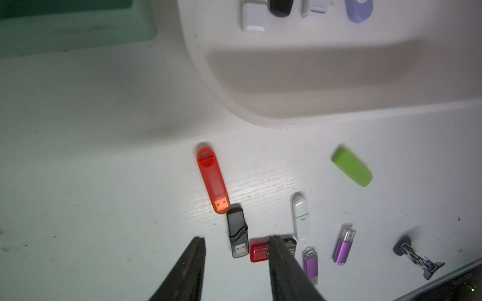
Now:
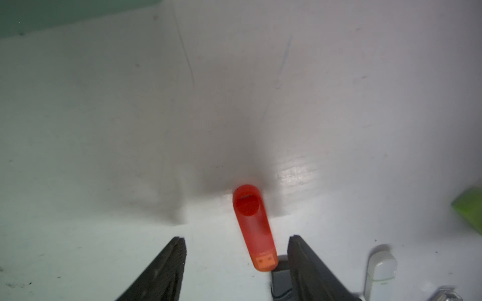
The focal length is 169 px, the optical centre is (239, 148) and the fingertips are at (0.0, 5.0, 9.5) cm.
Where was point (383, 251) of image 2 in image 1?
[299, 196]
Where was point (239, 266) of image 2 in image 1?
[203, 213]
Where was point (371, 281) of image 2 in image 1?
[295, 218]
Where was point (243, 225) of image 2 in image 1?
[204, 174]
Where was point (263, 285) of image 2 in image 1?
[223, 230]
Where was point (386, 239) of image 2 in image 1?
[299, 187]
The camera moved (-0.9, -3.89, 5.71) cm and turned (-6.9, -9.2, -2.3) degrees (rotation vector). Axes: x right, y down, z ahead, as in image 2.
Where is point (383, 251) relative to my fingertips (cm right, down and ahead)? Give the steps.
Same point in image 1: (299, 196)
Lens distortion: small
With the camera's turn undone = (299, 196) rotated by (6.9, 9.2, 2.3) degrees = (328, 180)
Shift in y = 180 − 251 = -71 px
Pixels from centre = 180 − 148 = 32 px
Depth = (focal length × move down − pixels from centre × move ahead) / shift = (169 × (-3.89) − 32 × 5.71) / (-71) = (-657.41 − 182.72) / (-71) = -840.13 / (-71) = 11.8 cm
Right of the camera ≈ 10.1 cm
Down from the camera ≈ 6.8 cm
From the fingertips = (right, down, depth) − fingertips = (10.1, 6.8, 11.8) − (0.0, 5.0, 9.5) = (10.1, 1.8, 2.3) cm
Would closing now pinch that exact spot? no
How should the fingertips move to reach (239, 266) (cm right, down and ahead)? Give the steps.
Same point in image 1: (203, 213)
Lens distortion: small
With the camera's turn undone = (203, 213) rotated by (6.9, 9.2, 2.3) degrees = (229, 189)
Shift in y = 189 − 266 = -77 px
Pixels from centre = 189 − 148 = 41 px
Depth = (focal length × move down − pixels from centre × move ahead) / shift = (169 × (-3.89) − 41 × 5.71) / (-77) = (-657.41 − 234.11) / (-77) = -891.52 / (-77) = 11.6 cm
Right of the camera ≈ 0.0 cm
Down from the camera ≈ 7.6 cm
From the fingertips = (right, down, depth) − fingertips = (0.0, 7.6, 11.6) − (0.0, 5.0, 9.5) = (0.0, 2.6, 2.1) cm
Would closing now pinch that exact spot? no
